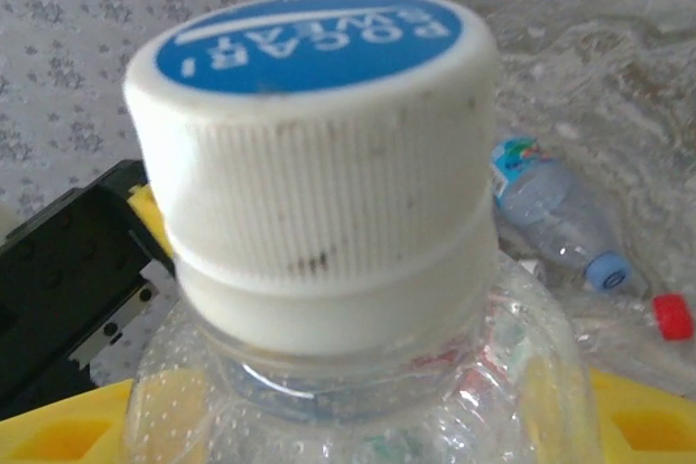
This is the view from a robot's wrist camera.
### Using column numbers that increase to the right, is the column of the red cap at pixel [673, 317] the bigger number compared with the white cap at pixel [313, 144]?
yes

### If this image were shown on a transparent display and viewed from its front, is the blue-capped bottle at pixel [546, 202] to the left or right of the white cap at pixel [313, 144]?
right

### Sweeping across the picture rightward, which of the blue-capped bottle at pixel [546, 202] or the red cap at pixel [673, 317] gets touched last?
the red cap

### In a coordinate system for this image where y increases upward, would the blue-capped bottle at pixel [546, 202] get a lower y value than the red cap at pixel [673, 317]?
no

